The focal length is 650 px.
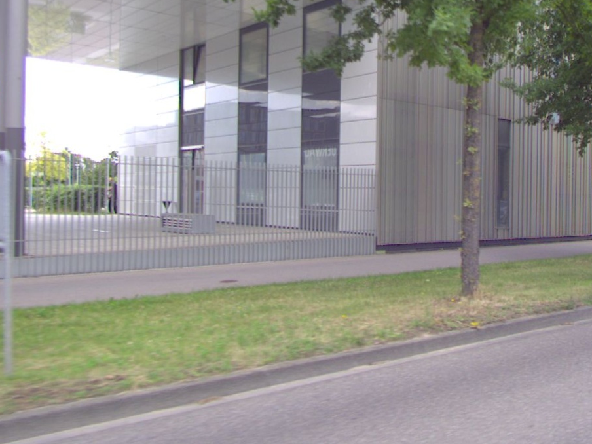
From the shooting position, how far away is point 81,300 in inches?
380

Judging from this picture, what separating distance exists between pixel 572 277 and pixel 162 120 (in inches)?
767

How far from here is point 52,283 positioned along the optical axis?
11.4 metres

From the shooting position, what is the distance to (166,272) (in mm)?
13097

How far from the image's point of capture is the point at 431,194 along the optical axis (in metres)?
18.9

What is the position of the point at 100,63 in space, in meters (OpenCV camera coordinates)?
(-8.93, -6.98, 29.96)

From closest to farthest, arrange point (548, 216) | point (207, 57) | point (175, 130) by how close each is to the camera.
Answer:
point (548, 216) → point (207, 57) → point (175, 130)

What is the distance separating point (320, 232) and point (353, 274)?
5626 millimetres

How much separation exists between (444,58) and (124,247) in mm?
7452

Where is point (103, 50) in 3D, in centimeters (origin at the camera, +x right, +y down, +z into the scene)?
(-799, -686, 2714)

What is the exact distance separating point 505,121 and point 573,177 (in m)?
4.68

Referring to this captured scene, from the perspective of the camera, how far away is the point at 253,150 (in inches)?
879

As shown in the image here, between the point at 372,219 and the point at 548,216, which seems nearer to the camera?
the point at 372,219

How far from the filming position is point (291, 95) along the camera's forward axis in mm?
20494

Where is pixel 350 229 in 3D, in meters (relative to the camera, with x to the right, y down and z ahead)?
(1.44, 0.18, 16.97)

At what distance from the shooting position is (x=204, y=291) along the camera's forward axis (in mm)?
10658

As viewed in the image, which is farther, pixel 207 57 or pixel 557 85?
pixel 207 57

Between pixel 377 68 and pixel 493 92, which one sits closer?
pixel 377 68

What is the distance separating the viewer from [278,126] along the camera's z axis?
2102 cm

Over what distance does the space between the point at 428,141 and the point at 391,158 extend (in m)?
1.59

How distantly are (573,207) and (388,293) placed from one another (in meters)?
16.3

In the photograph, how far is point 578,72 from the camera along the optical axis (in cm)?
1629

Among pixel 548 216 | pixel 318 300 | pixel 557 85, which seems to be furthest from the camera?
pixel 548 216
